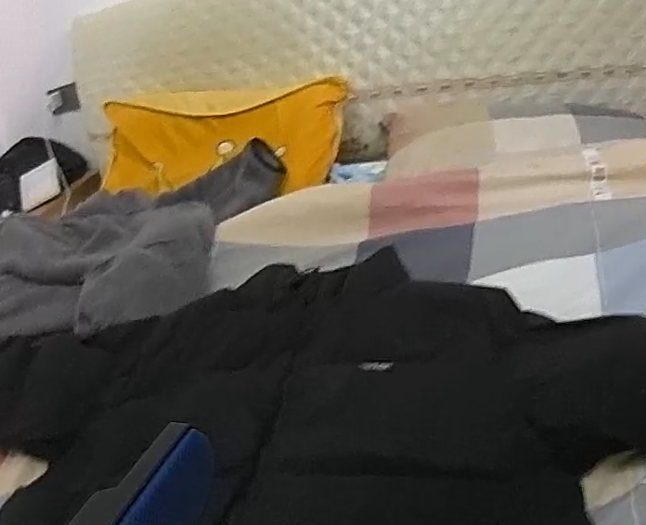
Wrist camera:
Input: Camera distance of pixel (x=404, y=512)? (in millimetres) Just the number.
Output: 419
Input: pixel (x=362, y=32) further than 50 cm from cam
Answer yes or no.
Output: Yes.
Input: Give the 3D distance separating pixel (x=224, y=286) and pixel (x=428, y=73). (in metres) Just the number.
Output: 0.727
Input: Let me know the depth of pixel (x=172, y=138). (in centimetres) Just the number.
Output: 134.7
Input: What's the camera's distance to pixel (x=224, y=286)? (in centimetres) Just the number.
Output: 89.7
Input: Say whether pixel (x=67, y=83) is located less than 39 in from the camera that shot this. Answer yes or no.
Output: No.
